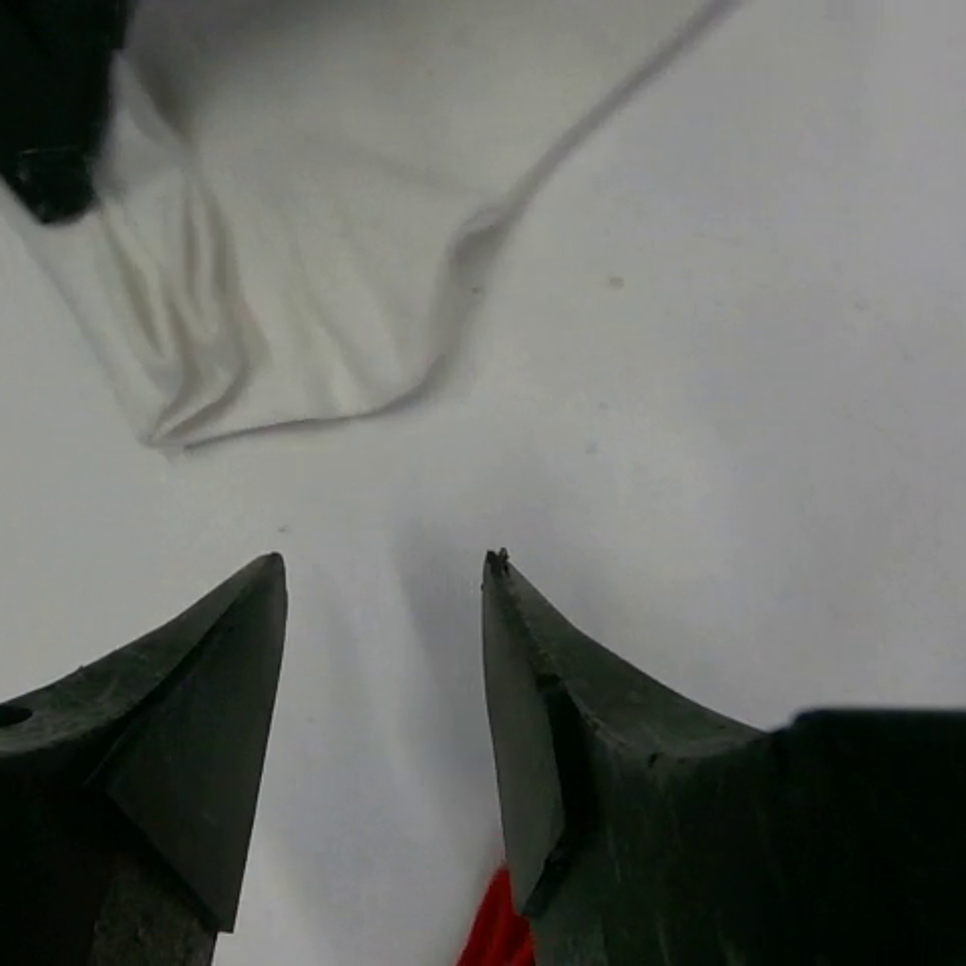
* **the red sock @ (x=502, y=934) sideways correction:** right: 0.031 meters
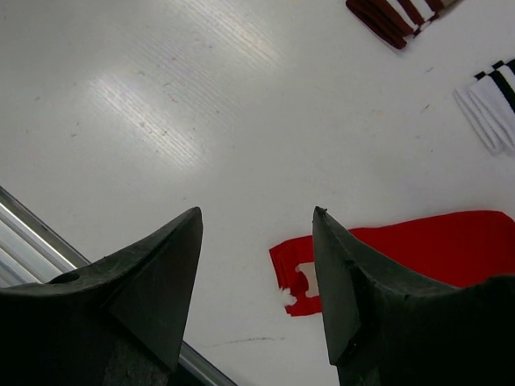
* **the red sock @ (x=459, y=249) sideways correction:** right: 0.198 meters
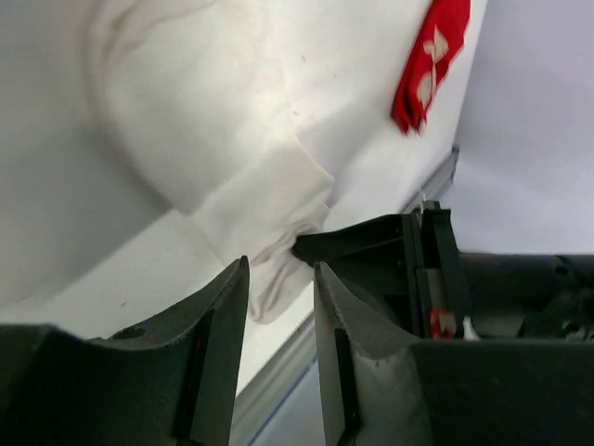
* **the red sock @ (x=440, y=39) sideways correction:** right: 0.145 meters
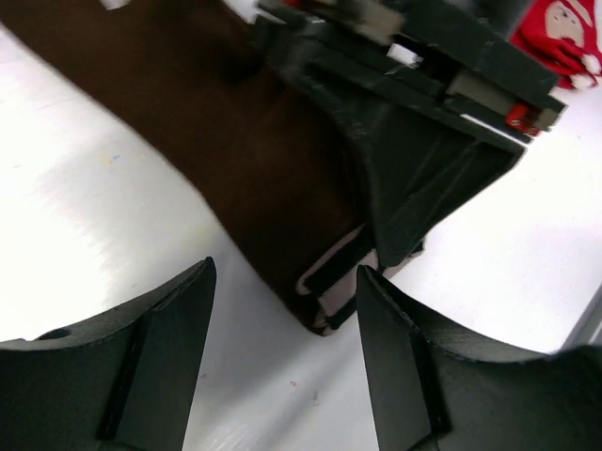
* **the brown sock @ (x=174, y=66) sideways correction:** left: 0.051 meters
